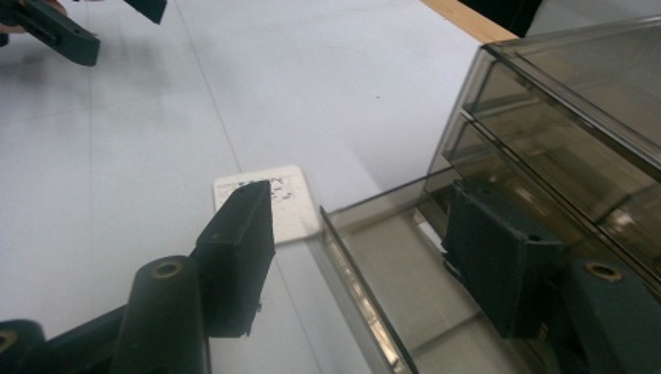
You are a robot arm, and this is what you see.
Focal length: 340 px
Q1. What's the camera's distance to the point at (293, 268)?
A1. 0.186 m

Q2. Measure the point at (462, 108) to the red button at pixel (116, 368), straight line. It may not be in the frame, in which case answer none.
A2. none

